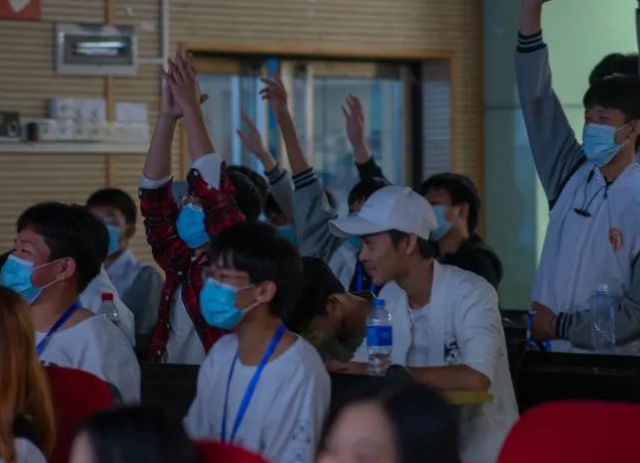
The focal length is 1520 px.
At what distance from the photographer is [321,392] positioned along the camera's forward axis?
3877 mm

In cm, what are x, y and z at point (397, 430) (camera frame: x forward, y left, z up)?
(249, -13, -33)

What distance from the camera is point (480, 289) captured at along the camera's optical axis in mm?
4377

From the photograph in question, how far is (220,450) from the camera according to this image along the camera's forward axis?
288 cm

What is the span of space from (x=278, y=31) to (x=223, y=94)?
0.52m

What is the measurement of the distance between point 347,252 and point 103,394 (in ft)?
10.5

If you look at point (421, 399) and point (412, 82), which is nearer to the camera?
point (421, 399)

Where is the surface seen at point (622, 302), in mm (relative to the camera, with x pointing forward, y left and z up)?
(5192, -1031, -242)

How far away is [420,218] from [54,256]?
1108 millimetres

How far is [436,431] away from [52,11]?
6.66m

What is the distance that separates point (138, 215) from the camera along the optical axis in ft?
31.2

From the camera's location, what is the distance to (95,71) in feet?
29.0

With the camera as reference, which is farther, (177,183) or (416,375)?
(177,183)

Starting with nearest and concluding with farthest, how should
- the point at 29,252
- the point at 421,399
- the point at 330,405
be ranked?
1. the point at 421,399
2. the point at 330,405
3. the point at 29,252

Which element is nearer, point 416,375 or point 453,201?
point 416,375

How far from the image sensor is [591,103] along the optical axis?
544cm

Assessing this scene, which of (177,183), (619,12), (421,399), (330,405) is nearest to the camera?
(421,399)

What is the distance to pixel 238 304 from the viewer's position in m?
4.02

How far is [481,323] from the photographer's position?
4292 mm

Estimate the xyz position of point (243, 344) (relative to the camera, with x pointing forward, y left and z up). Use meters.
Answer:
(4.02, 0.20, -0.30)

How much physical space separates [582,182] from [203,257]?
139 cm

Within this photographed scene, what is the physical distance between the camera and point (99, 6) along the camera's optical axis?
8.89 m

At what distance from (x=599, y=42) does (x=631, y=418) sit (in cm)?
742
